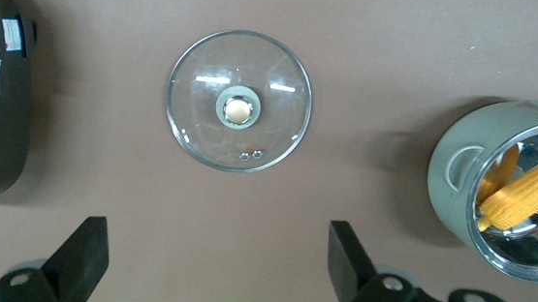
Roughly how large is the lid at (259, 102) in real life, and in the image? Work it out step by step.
True span ≈ 23.6 cm
Edges: (168, 94), (310, 107)
Span in pixels = sqrt((310 - 168)^2 + (107 - 94)^2) = 143 px
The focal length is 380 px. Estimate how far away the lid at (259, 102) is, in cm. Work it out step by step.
Distance = focal length * true span / span in pixels = 380 * 23.6 / 143 = 62.7 cm
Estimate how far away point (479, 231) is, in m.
0.52
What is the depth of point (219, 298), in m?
0.69
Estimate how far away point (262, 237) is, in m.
0.67
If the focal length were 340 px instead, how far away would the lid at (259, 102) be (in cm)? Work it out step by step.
Distance = focal length * true span / span in pixels = 340 * 23.6 / 143 = 56.1 cm
